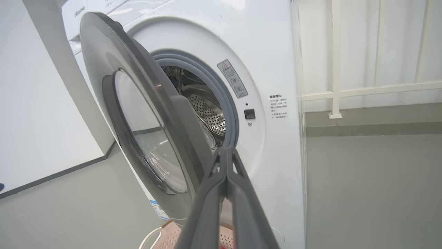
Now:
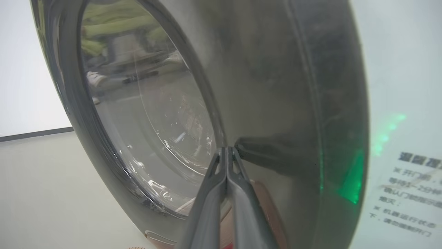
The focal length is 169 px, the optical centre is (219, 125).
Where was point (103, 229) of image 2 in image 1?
[145, 217]
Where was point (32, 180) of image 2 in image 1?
[65, 206]
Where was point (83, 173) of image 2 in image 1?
[109, 189]
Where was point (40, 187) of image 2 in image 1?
[75, 209]
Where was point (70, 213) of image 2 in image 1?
[112, 217]
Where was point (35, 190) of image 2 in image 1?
[72, 212]
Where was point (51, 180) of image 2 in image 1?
[83, 201]
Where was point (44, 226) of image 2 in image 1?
[94, 231]
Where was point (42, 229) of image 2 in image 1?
[93, 233]
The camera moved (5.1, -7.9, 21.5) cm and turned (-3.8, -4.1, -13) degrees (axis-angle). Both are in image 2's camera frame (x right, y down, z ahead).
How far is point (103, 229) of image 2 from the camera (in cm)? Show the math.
Match in image 1: (145, 217)
Lens distortion: small
Corrected for the turn = (145, 217) rotated by (3.8, 4.1, 13) degrees = (145, 184)
Shift in y = 184 - 229 = -45 px
Pixels from centre = 184 - 125 = 59 px
Depth = (focal length * move down - pixels from centre * move ahead) / shift = (169 * (-7.9) - 59 * 21.5) / (-45) = (-1335.1 - 1268.5) / (-45) = -2603.6 / (-45) = 57.9 cm
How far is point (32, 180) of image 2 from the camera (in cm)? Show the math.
Match in image 1: (65, 206)
Lens distortion: too large to triangulate
Depth ~ 80.4 cm
